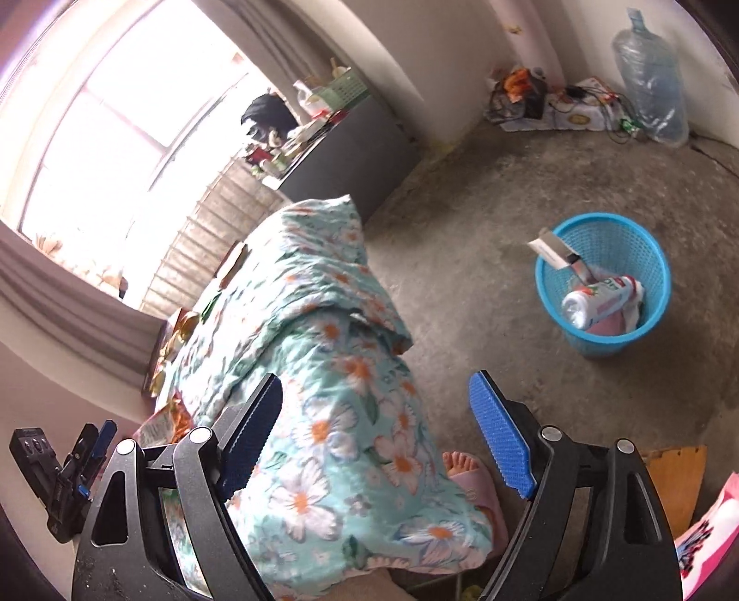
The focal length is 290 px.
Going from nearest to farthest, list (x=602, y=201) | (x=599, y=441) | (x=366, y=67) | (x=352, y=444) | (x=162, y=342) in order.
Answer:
(x=352, y=444) < (x=599, y=441) < (x=602, y=201) < (x=366, y=67) < (x=162, y=342)

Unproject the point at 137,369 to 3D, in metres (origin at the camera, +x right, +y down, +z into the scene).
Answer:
(-1.387, 0.378, 1.166)

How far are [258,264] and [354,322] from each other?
0.178 m

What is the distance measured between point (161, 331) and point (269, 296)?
1437 millimetres

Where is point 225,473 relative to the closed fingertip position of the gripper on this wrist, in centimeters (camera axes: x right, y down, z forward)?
(-4.4, 1.2, -6.8)

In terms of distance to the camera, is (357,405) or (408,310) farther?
(408,310)

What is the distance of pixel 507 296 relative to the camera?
667mm

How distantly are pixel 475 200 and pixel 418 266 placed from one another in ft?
0.996

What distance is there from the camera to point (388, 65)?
83.1cm

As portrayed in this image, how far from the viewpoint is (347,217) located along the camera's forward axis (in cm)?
60.8

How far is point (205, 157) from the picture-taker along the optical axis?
5.548 feet

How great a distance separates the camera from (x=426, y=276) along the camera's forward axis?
861 mm

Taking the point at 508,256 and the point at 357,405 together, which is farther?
the point at 508,256

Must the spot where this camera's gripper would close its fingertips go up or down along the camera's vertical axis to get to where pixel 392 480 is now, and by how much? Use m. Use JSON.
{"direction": "down", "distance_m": 0.104}

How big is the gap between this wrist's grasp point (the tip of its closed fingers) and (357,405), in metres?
0.116

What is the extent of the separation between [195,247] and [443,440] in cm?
235.7

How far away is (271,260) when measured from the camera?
1.265ft

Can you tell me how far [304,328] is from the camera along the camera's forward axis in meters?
0.283

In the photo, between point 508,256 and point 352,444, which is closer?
point 352,444

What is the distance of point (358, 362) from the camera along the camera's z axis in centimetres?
28.3

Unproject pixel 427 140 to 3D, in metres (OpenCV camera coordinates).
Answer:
(0.233, -0.768, 1.166)

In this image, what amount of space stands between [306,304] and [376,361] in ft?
0.332

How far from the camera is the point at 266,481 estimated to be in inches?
7.98

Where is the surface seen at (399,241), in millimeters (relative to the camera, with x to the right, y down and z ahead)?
(77, -225, 1014)

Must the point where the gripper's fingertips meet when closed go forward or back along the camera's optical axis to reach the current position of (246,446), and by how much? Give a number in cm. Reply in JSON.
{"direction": "back", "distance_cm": 5.3}

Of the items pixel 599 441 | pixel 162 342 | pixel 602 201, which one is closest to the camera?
pixel 599 441

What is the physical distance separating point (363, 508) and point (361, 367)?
0.143 meters
